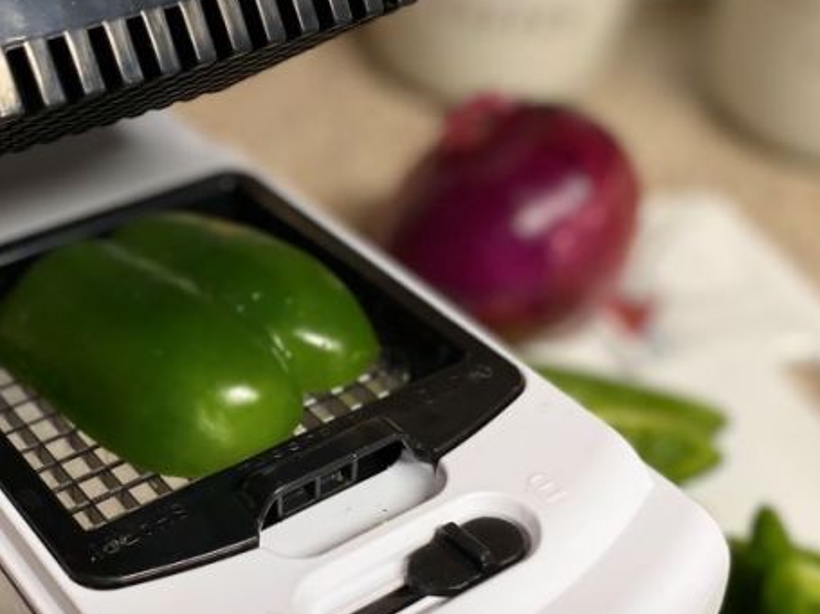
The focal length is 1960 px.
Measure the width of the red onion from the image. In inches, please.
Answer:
2.9
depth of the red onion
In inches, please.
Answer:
22.0
